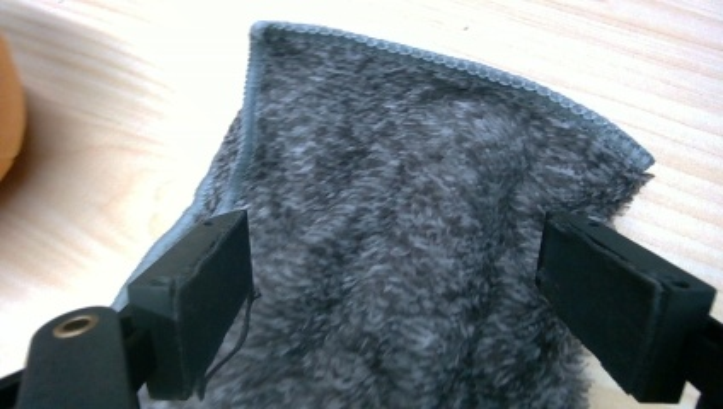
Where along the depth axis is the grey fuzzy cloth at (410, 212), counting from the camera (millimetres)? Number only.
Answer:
121
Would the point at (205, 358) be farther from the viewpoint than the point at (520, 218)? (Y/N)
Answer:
N.
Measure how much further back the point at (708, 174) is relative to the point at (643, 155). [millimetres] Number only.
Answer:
33
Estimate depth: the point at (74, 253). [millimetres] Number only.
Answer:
140
